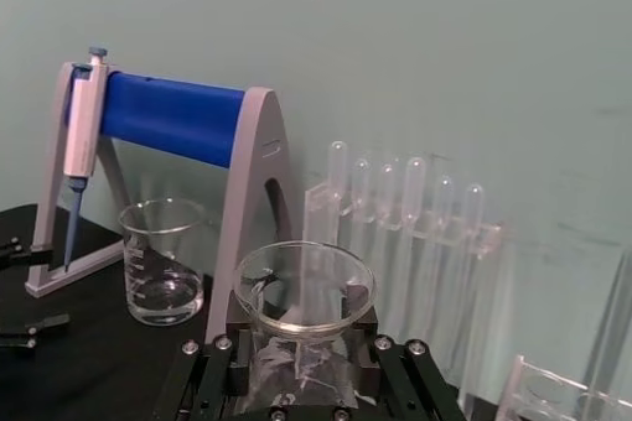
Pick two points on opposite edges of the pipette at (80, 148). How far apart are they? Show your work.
Actual size ≈ 23.6 cm
Opposite edges: (65, 269), (94, 48)
Apparent size = √((94 - 65)² + (269 - 48)²) = 223 px
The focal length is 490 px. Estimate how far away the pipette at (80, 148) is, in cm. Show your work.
Depth = focal length × actual size / apparent size = 490 × 23.6 / 223 = 51.9 cm
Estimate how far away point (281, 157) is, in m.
0.440
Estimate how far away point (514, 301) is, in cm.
40.8
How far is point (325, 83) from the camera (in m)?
0.471
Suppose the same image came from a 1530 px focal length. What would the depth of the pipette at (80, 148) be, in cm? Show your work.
Depth = focal length × actual size / apparent size = 1530 × 23.6 / 223 = 161.9 cm
